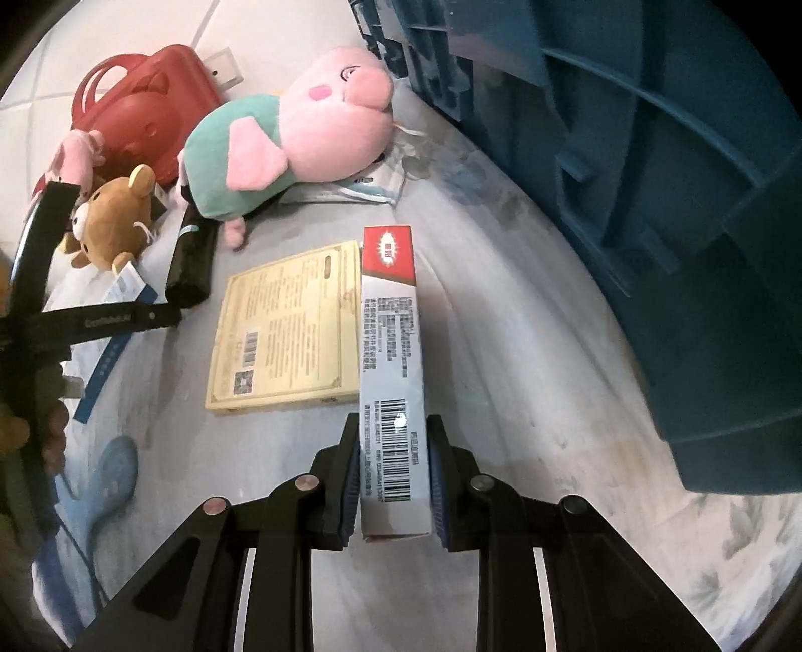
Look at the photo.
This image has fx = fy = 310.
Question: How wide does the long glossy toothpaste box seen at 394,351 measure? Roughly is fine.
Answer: 2 cm.

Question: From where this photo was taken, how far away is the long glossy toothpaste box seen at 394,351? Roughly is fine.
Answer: 11 cm.

